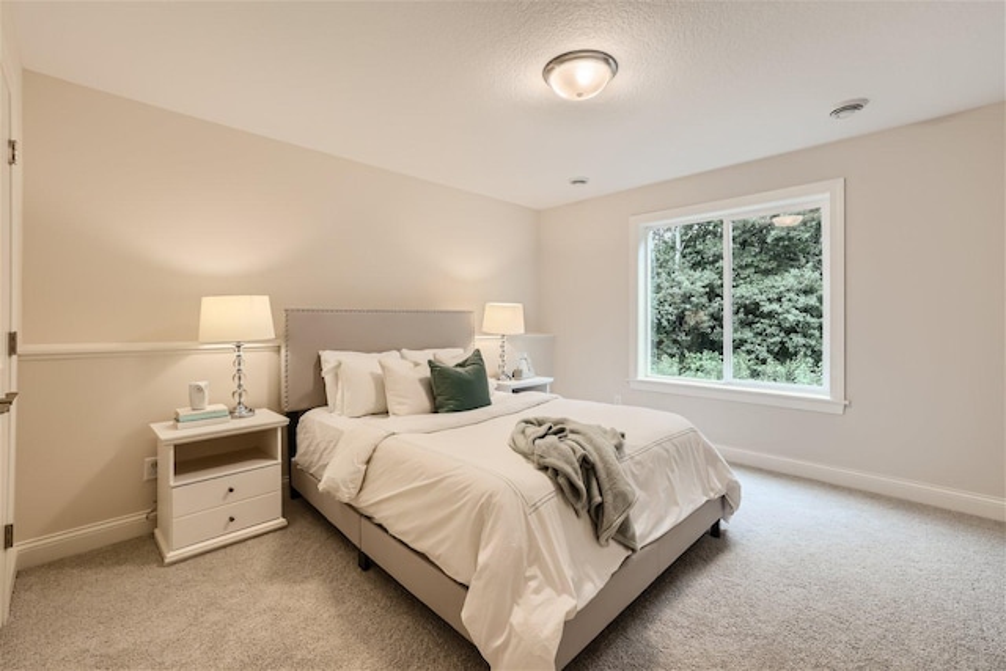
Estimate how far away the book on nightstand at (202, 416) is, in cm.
244.5
